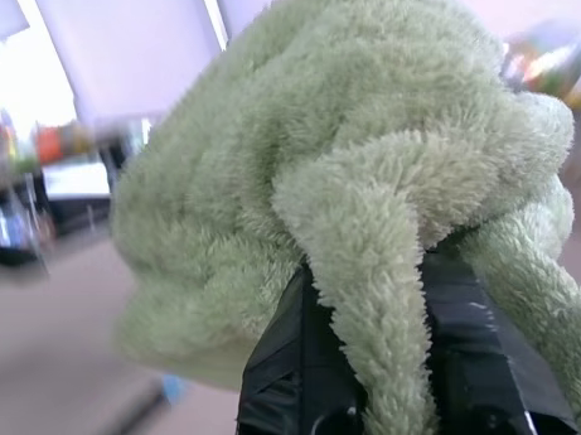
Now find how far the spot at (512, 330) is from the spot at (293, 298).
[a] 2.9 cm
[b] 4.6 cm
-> [a]
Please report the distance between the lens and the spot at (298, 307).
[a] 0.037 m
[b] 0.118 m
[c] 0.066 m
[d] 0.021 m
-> [c]
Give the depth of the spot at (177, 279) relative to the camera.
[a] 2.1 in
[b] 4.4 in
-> [b]
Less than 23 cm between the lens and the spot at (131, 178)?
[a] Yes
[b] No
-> [a]
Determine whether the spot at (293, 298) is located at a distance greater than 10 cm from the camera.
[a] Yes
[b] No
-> [b]
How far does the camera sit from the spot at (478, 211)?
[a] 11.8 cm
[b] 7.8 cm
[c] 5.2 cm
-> [b]
